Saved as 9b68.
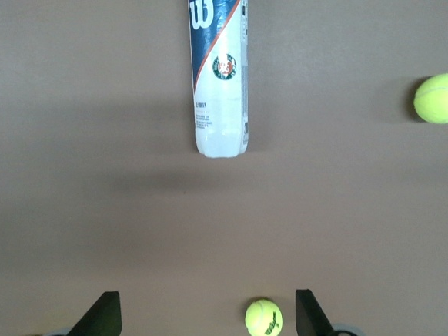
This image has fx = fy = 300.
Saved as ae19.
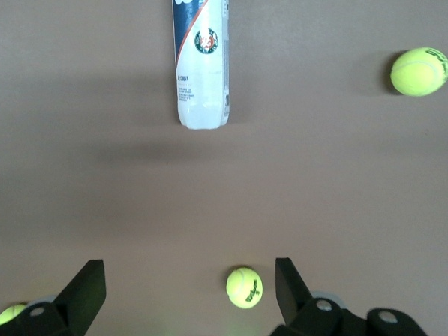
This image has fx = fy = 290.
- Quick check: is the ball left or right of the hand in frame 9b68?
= right
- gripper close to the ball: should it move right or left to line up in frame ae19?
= right
